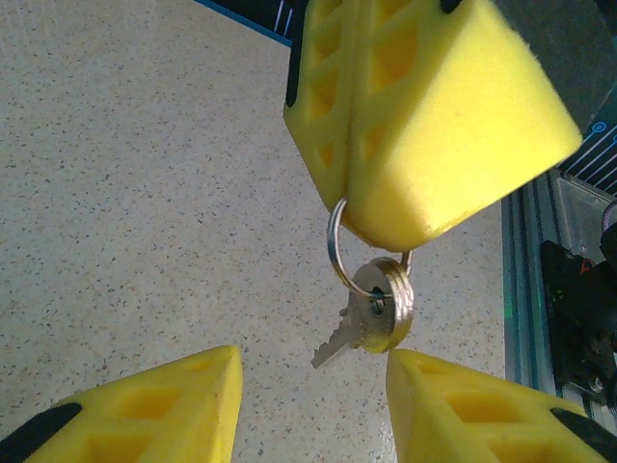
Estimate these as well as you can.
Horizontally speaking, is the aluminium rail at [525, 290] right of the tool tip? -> Yes
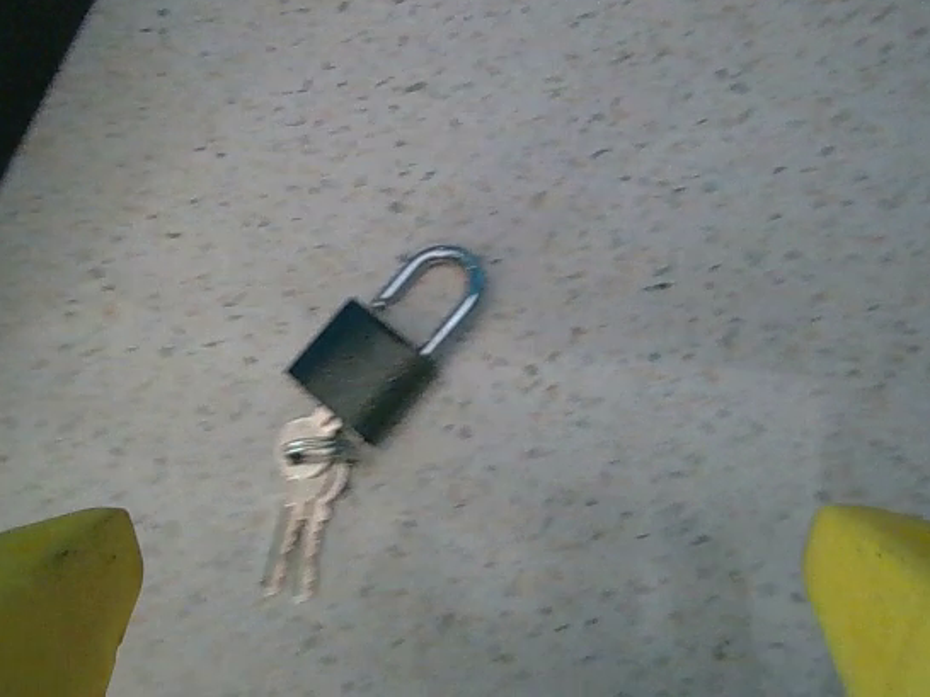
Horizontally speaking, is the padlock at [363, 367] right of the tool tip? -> No
